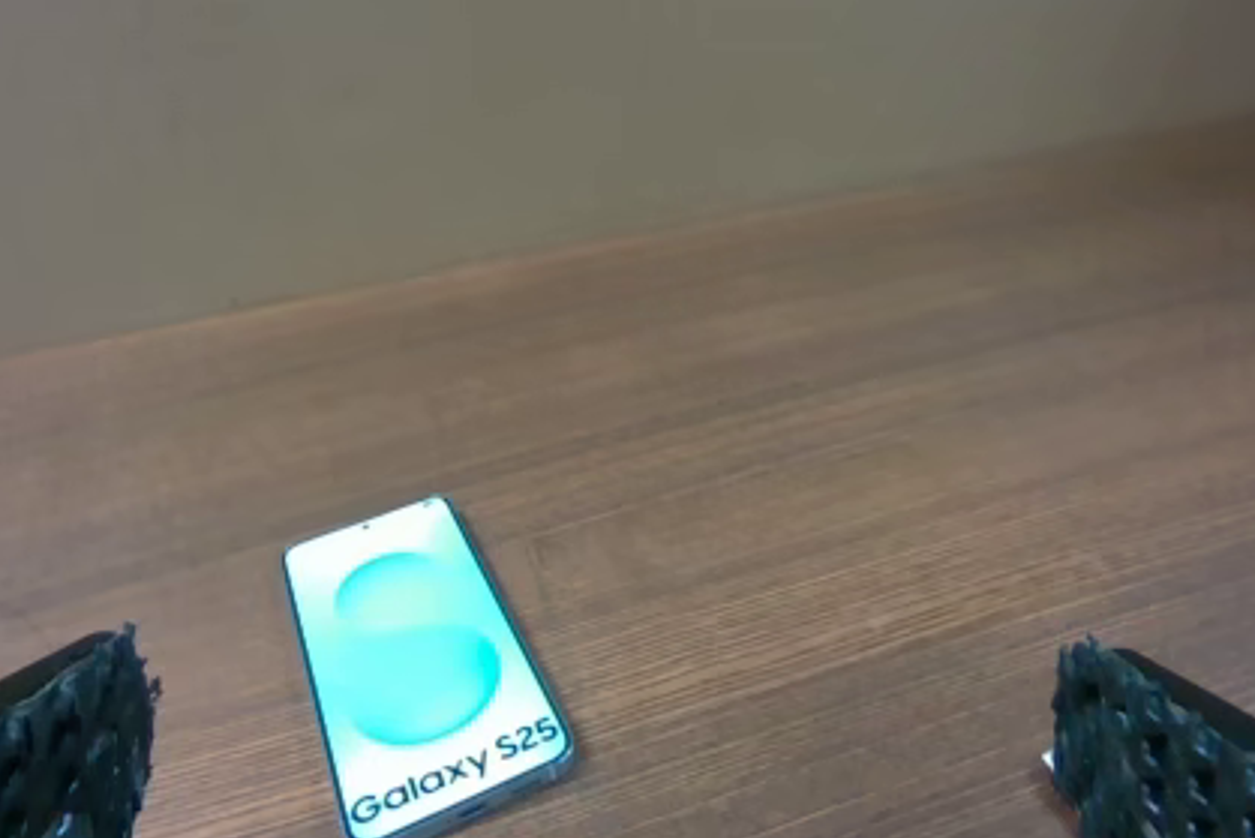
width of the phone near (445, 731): 6.9 cm
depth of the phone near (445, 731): 29.9 cm
